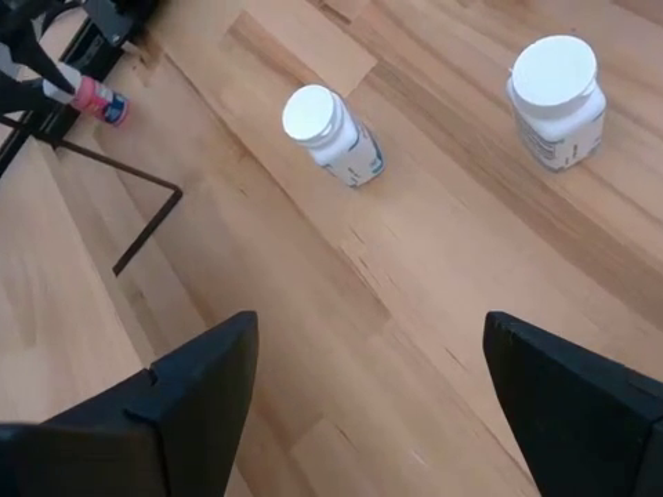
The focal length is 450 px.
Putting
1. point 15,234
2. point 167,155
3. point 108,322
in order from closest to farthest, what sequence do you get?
point 108,322, point 15,234, point 167,155

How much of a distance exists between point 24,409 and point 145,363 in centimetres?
10.7

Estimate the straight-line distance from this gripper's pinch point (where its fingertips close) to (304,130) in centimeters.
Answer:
20.9

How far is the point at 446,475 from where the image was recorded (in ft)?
0.956

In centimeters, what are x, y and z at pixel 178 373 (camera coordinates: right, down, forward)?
(-2.5, 2.0, 7.2)

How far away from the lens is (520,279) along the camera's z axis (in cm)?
29.3

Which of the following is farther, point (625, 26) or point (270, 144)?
point (270, 144)

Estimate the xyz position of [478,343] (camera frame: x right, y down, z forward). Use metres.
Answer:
(0.099, 0.063, 0.298)

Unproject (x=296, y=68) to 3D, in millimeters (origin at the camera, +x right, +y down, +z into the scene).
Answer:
(-33, -167, 415)

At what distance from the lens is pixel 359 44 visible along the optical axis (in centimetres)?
38.7

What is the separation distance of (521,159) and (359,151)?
0.367ft

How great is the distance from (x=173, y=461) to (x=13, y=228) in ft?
1.090

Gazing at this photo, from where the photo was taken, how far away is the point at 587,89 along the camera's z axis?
0.220 metres

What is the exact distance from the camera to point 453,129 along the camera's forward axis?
0.333 m

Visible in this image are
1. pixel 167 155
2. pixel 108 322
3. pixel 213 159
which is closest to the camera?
pixel 108 322

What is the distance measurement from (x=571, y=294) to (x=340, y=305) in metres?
0.161

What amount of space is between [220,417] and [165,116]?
47.6 centimetres

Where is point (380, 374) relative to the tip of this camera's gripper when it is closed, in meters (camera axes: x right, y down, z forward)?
(0.025, 0.073, 0.216)

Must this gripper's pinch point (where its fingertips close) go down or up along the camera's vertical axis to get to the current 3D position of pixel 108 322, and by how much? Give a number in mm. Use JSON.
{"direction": "down", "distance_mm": 23}

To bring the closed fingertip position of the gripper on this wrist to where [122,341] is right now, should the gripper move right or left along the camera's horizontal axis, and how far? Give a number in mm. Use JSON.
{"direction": "left", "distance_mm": 126}

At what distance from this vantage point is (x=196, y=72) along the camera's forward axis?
480 mm

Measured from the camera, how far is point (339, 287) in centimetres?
35.4

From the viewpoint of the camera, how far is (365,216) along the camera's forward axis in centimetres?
35.5

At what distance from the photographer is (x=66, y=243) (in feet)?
0.937

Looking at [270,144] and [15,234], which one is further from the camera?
[270,144]

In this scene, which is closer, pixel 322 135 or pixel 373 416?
pixel 322 135

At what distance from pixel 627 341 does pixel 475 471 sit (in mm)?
123
